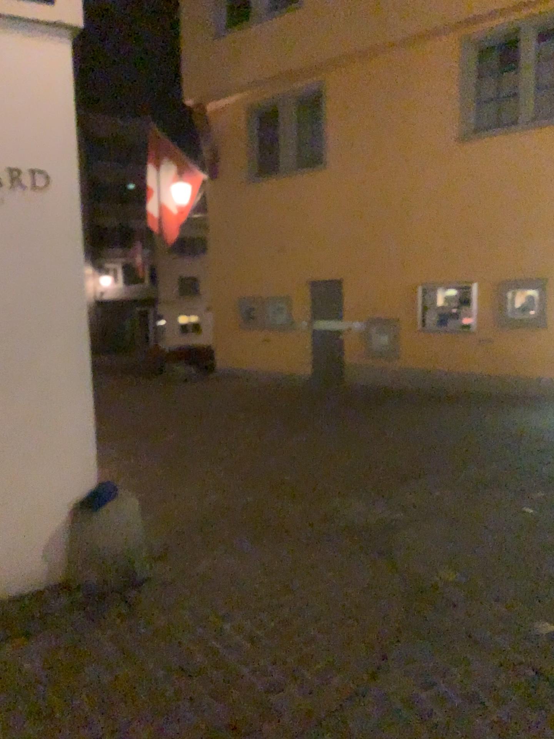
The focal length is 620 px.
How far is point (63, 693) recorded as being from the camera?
2547 millimetres

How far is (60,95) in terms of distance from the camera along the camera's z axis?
3.30 meters

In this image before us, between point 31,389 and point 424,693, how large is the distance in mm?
2428

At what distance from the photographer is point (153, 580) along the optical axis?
346 cm

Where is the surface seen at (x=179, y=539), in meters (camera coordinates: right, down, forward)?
(-0.62, 1.15, 4.00)

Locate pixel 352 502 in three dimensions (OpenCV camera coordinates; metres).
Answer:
(0.58, 1.06, 4.69)

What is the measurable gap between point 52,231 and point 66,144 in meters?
0.47

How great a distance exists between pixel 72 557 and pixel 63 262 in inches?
65.3

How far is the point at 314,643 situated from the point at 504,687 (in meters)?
0.84

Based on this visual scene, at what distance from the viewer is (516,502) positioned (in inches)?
181

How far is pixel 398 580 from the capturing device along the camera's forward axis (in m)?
3.53

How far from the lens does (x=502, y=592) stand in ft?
11.0

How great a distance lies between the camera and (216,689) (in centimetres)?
256

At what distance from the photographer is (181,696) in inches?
99.2

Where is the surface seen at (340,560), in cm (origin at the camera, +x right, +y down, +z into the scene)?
(39, 121, 378)

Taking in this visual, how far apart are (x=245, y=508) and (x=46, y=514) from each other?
5.04 ft

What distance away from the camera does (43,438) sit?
11.3 ft
